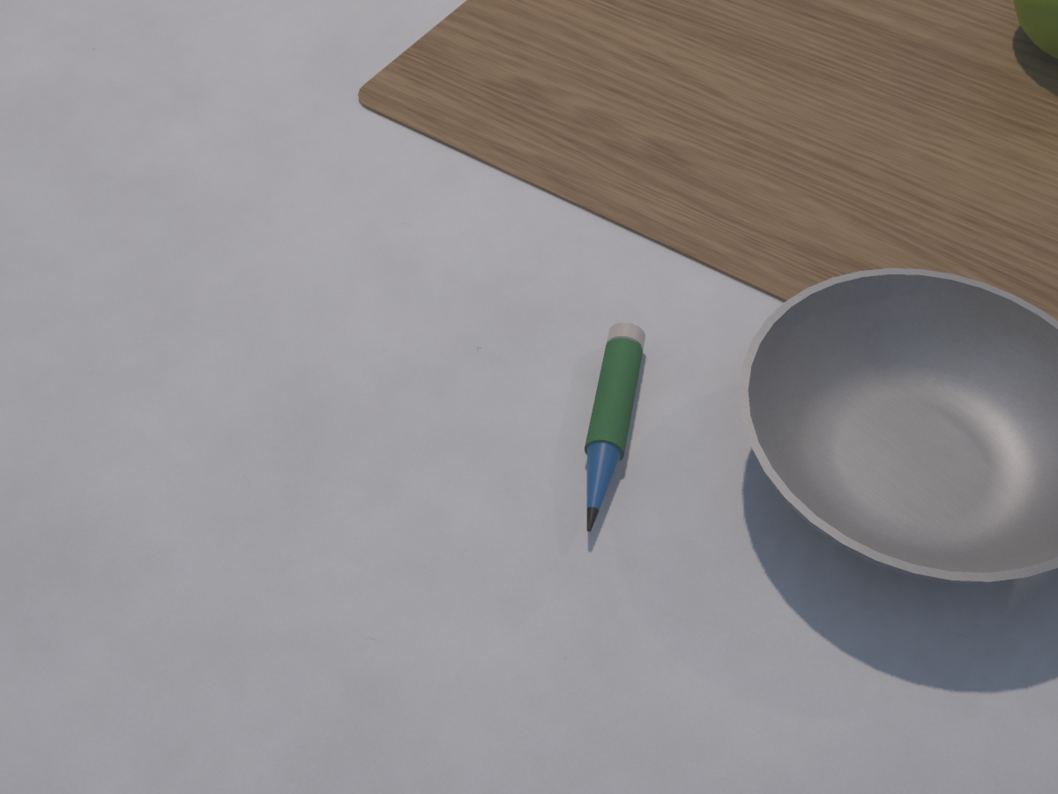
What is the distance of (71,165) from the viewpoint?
0.506 m

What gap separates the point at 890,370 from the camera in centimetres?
42.6

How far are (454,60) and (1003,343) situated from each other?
0.280 m

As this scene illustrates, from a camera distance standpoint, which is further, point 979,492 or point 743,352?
point 743,352

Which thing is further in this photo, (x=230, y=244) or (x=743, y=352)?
(x=230, y=244)

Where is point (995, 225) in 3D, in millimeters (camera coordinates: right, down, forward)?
(192, -71, 481)

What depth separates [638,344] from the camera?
429 millimetres

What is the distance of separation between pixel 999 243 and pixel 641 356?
164 mm

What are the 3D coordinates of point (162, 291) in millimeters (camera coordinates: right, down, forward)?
(-145, -42, 461)

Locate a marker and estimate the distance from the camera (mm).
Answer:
[612, 411], 407 mm

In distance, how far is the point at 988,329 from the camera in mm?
418

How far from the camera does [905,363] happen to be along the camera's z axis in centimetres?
42.6

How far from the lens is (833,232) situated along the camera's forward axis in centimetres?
47.8

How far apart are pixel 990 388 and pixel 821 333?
63 mm

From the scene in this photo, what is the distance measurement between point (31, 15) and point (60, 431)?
0.264m

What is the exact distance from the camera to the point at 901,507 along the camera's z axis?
0.392 m

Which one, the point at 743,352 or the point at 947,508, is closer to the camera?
the point at 947,508

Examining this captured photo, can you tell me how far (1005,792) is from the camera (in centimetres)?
34.0
